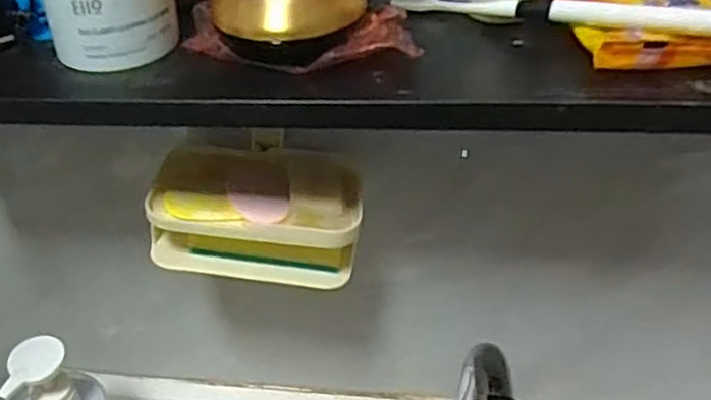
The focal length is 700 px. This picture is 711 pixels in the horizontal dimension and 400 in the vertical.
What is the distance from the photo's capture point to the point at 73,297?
1.953ft

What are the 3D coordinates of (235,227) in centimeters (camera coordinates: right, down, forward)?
(-7.5, 1.7, 42.5)

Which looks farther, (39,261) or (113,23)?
(39,261)

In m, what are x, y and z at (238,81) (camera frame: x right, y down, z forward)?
(-0.061, -0.060, 0.358)

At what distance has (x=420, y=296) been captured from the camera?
23.05 inches

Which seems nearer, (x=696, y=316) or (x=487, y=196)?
(x=487, y=196)

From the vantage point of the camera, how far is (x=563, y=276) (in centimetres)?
57.2

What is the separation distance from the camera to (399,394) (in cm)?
65.2

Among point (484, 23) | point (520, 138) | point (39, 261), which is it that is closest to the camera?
point (484, 23)

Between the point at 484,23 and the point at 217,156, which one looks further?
the point at 217,156

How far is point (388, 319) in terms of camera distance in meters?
0.59

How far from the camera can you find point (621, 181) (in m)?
0.53

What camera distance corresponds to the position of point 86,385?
0.52m

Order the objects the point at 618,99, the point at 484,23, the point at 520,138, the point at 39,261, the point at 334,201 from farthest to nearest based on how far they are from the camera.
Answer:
the point at 39,261, the point at 520,138, the point at 334,201, the point at 484,23, the point at 618,99

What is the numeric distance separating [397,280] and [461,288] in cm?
5.2

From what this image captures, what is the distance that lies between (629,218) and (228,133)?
0.980 feet

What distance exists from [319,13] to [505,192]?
24.0 centimetres

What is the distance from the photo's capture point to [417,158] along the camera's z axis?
530mm

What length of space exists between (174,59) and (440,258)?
28.6 centimetres

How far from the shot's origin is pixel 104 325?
0.60 metres

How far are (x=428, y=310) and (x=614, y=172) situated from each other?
17.3cm

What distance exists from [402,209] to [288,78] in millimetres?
216

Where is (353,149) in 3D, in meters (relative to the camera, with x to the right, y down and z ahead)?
(-0.004, -0.036, 0.515)
